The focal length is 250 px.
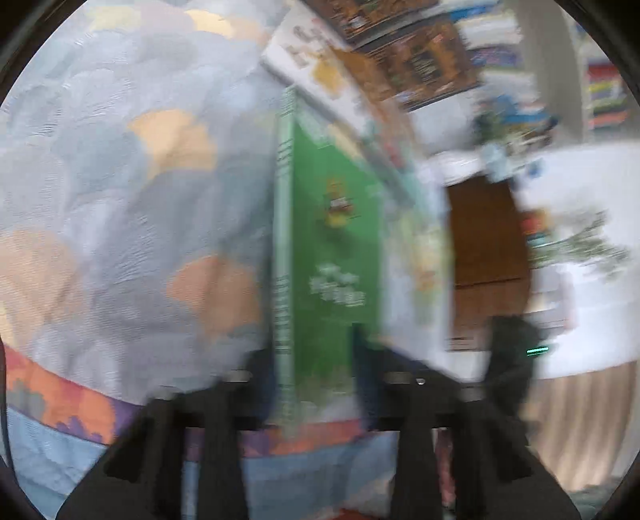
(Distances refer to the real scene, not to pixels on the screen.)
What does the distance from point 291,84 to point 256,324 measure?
0.202 metres

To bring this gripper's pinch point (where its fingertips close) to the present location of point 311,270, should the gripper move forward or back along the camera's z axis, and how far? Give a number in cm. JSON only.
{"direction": "forward", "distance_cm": 2.9}

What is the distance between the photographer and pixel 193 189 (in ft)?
0.374

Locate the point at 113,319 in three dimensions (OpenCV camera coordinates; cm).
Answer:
(-8.8, 2.3, 7.7)

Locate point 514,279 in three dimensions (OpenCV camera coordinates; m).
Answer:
(0.459, 0.030, 0.434)

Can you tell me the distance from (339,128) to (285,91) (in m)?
0.072

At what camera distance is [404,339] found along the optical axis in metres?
0.275

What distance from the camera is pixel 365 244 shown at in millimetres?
218

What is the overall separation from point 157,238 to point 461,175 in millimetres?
646

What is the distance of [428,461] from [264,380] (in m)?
0.066

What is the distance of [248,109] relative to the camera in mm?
145

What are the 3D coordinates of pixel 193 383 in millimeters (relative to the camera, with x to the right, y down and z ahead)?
(-61, 57, 100)

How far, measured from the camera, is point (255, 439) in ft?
0.385

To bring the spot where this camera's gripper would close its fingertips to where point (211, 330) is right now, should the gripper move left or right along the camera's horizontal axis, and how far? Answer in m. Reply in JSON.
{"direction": "left", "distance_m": 0.053}

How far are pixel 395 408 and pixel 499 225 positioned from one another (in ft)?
2.090

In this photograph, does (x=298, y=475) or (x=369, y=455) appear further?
(x=369, y=455)

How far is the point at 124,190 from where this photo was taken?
85mm

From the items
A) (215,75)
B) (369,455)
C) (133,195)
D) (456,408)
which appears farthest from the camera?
(369,455)

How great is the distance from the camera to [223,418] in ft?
0.199

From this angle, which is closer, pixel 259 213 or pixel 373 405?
pixel 373 405

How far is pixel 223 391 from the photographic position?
7.3 cm

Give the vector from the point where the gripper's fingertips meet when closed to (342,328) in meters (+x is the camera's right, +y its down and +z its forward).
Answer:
(0.019, 0.012, 0.050)

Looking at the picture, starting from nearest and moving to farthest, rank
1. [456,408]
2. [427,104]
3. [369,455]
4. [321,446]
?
[456,408], [321,446], [369,455], [427,104]

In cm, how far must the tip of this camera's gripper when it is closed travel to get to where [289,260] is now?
4.4

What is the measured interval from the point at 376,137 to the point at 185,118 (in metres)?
0.217

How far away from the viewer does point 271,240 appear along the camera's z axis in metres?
0.150

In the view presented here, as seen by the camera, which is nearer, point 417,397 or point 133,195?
point 417,397
